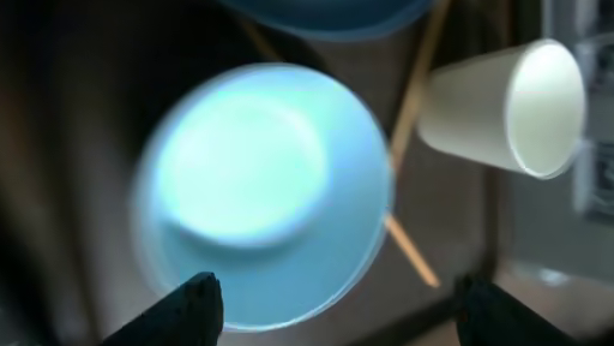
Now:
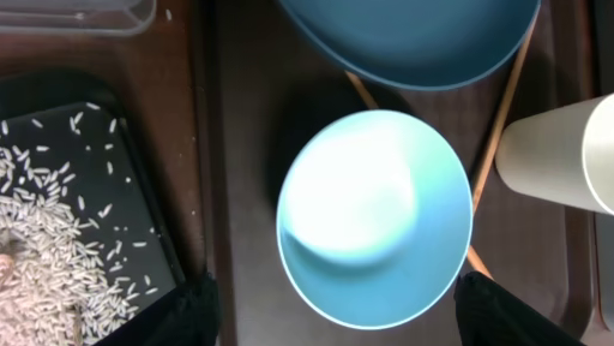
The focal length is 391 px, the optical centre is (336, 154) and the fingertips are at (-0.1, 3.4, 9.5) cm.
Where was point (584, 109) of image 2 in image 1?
[508, 61]
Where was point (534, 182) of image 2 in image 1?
[454, 139]
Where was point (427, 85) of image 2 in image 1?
[335, 30]
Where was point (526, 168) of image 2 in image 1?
[447, 124]
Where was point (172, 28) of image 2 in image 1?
out of view
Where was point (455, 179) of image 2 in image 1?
[368, 146]
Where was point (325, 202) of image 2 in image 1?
[213, 177]
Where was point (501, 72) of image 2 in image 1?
[420, 14]
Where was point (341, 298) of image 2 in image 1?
[238, 291]
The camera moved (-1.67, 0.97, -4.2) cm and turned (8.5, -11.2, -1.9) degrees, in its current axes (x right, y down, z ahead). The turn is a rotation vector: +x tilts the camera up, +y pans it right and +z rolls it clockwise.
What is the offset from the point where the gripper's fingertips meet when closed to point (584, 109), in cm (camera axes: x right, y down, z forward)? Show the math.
Match in image 1: (508, 61)
Lens distortion: small
With the camera's turn undone = (508, 61) rotated by (-8.5, 11.2, 1.9) degrees = (606, 121)
Shift in x = 606 - 584 = 22 px
Pixels from centre = 606 - 336 = 270 px
Depth = (focal length * move right - pixels from centre * move ahead) / shift = (391 * (-1.67) - 270 * (-4.2)) / 22 = (-652.97 - (-1134)) / 22 = 481.03 / 22 = 21.9 cm
Right of the camera = (x - centre x) * depth / focal length = (584 - 336) * 21.9 / 391 = 13.9 cm
Down from the camera = (y - centre y) * depth / focal length = (109 - 154) * 21.9 / 391 = -2.5 cm
Offset = (right, down, depth) - fingertips = (13.9, -2.5, 21.9) - (-0.1, 3.4, 9.5) = (14.0, -5.9, 12.4) cm
Between the fingers? no
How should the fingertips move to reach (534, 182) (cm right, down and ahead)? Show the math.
Match in image 1: (454, 139)
Lens distortion: small
With the camera's turn undone = (454, 139) rotated by (-8.5, 11.2, 1.9) degrees = (545, 204)
Shift in y = 204 - 182 = 22 px
Pixels from centre = 204 - 154 = 50 px
Depth = (focal length * move down - pixels from centre * move ahead) / shift = (391 * 0.97 - 50 * (-4.2)) / 22 = (379.27 - (-210)) / 22 = 589.27 / 22 = 26.8 cm
Right of the camera = (x - centre x) * depth / focal length = (534 - 336) * 26.8 / 391 = 13.6 cm
Down from the camera = (y - centre y) * depth / focal length = (182 - 154) * 26.8 / 391 = 1.9 cm
Offset = (right, down, depth) - fingertips = (13.6, 1.9, 26.8) - (-0.1, 3.4, 9.5) = (13.7, -1.5, 17.3) cm
Between the fingers? no
